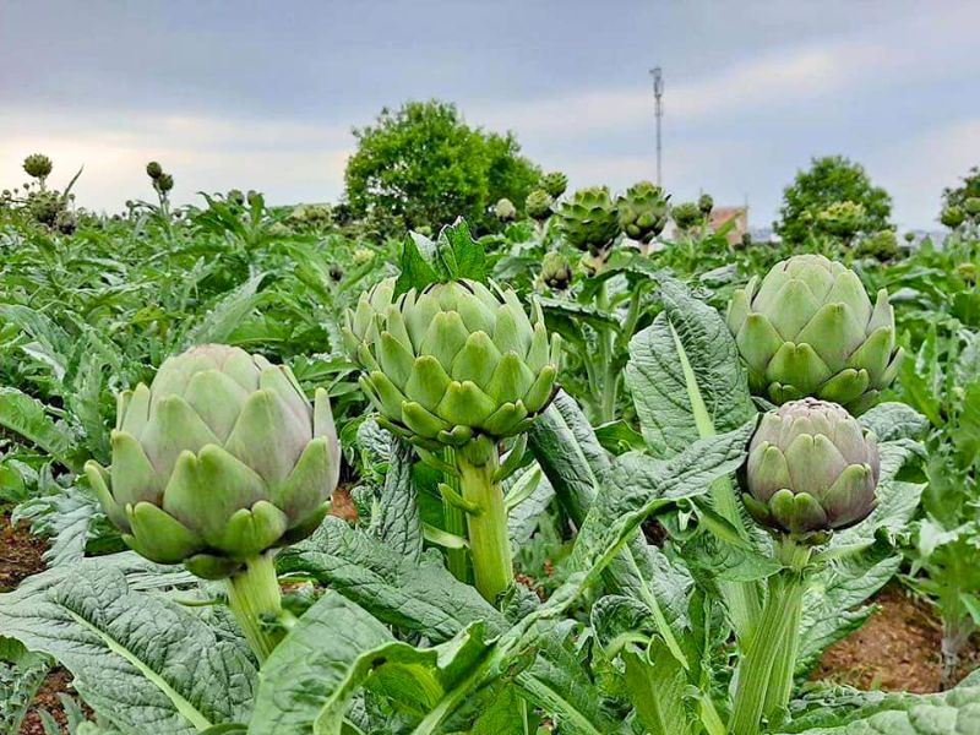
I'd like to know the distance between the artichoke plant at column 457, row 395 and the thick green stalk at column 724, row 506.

Approximately 21.6 cm

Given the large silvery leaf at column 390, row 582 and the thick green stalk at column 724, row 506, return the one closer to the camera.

The large silvery leaf

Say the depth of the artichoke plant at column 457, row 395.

Approximately 70.5 cm

